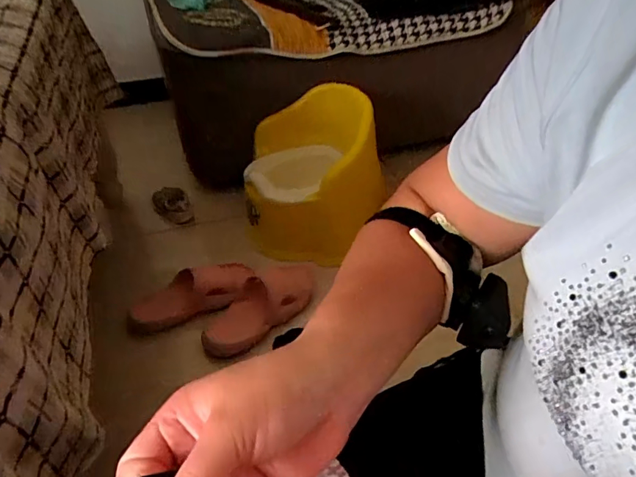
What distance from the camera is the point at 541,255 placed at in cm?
23.9

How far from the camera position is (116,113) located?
122.2 centimetres

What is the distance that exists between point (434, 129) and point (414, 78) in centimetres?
24.4

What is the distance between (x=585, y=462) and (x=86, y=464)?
1.519 ft

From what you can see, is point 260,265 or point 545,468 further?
point 260,265

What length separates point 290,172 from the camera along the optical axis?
113.6cm

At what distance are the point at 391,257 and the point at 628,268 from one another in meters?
0.14

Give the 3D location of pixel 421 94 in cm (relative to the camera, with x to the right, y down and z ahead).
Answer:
(28.2, -39.2, 125.4)

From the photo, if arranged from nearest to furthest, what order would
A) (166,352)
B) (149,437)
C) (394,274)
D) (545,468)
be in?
(149,437) → (545,468) → (394,274) → (166,352)

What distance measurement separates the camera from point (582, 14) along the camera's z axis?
0.725 feet

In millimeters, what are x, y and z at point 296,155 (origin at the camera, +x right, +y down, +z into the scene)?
(-51, -196, 1082)

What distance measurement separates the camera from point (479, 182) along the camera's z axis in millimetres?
291

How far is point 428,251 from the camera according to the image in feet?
1.05

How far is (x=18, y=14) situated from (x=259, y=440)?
0.72m

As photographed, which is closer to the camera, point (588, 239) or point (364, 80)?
point (588, 239)

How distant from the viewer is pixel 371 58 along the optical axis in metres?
1.15

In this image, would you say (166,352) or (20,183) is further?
(166,352)

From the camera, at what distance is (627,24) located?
0.20 meters

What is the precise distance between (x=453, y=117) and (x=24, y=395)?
4.199 feet

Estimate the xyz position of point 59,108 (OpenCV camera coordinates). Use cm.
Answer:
(-38.3, -19.2, 68.2)

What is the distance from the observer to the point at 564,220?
22.5 centimetres

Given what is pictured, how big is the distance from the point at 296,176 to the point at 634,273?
3.274 ft

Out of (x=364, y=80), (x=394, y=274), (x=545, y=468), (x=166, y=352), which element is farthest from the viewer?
(x=364, y=80)
